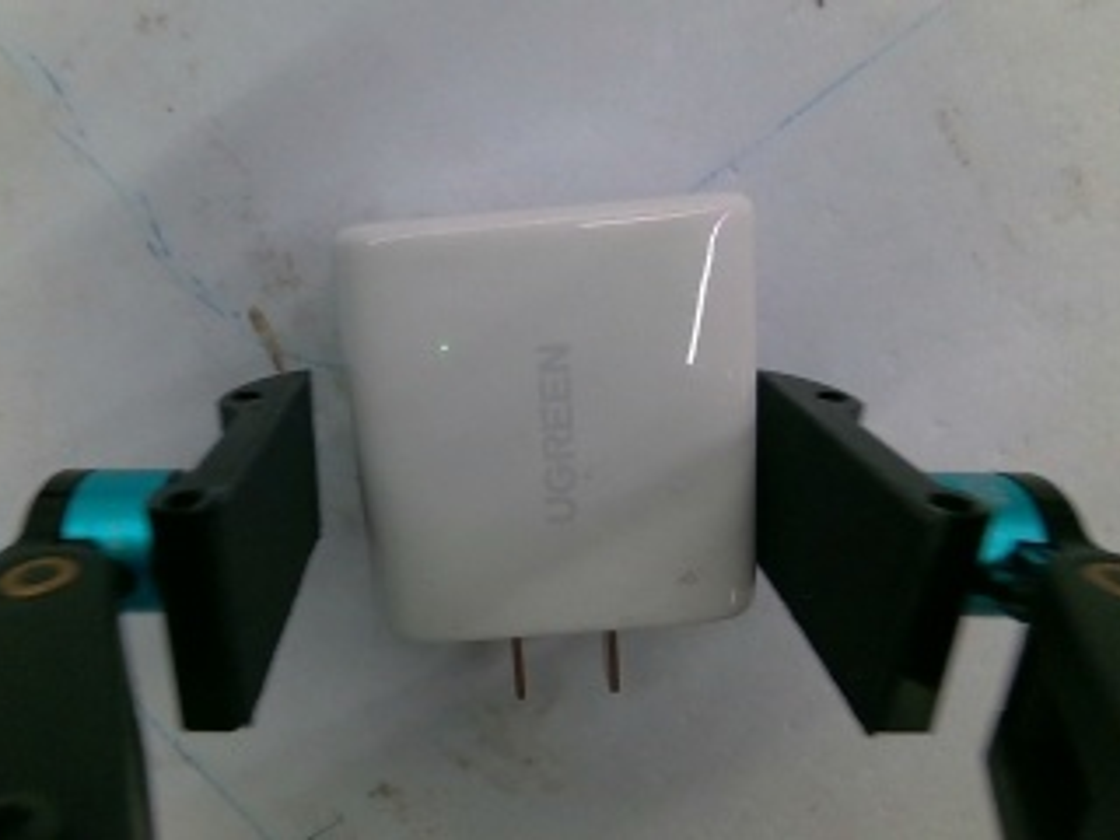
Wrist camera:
What's the actual width across the white charger in meters? A rough figure will do. Digits only. Answer: 0.04
what is distance of the white charger to the camera
Measure in meters. A rough figure will do. Digits only. Answer: 0.09
